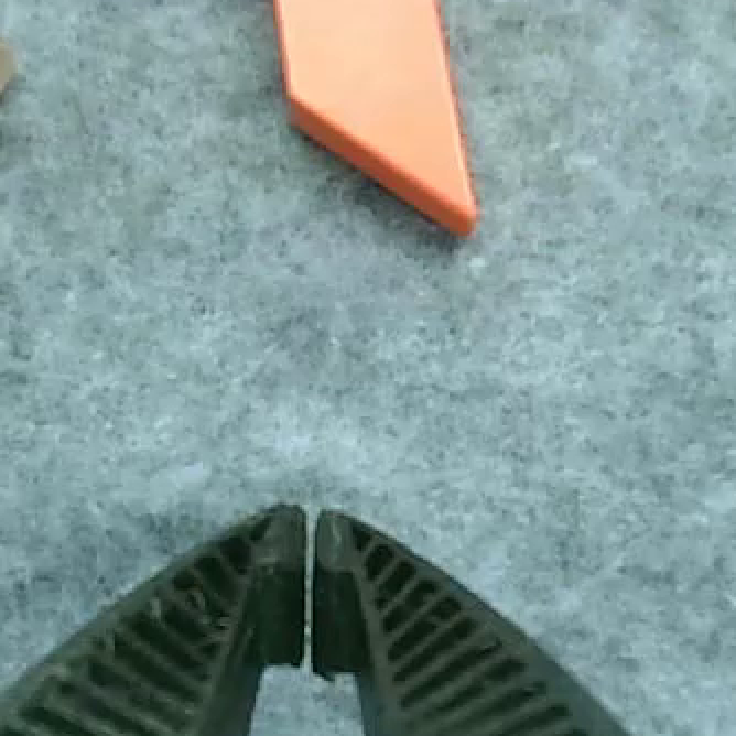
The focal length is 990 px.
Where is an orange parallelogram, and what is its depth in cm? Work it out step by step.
Position in the image: (362, 27)
Edges: (281, 52), (441, 22)
Size in the image = √((441 - 281)² + (52 - 22)²) = 163 px
True size ≈ 2.6 cm
Distance from the camera = focal length × true size / size in the image = 990 × 2.6 / 163 = 15.8 cm
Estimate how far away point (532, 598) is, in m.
0.14
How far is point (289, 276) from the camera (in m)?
0.15
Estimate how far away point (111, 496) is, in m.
0.14
